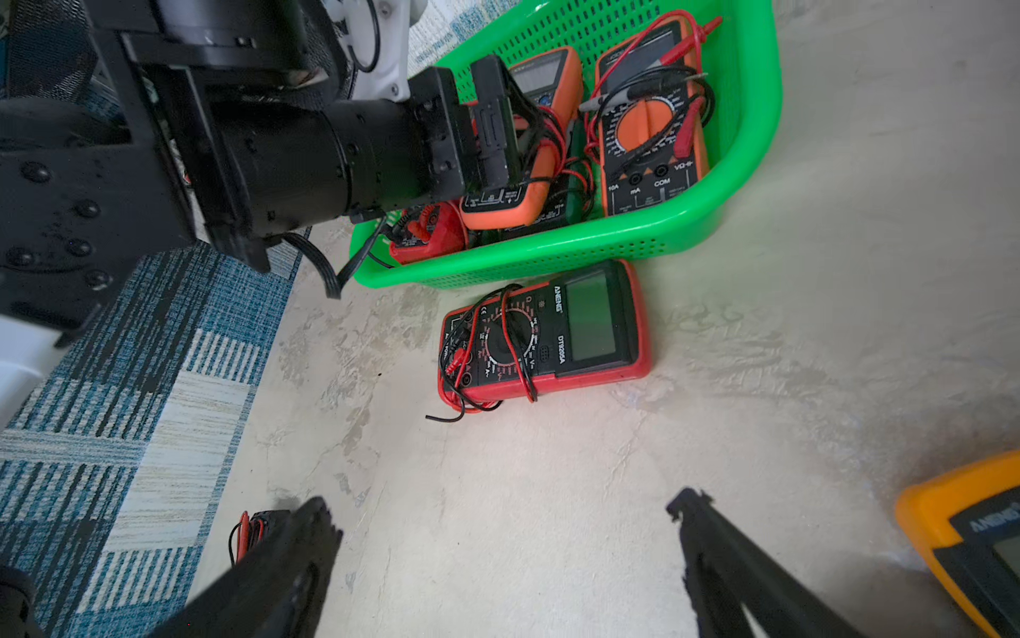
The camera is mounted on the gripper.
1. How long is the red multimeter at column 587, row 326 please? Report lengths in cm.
15.0
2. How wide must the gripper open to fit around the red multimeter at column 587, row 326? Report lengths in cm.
8.5
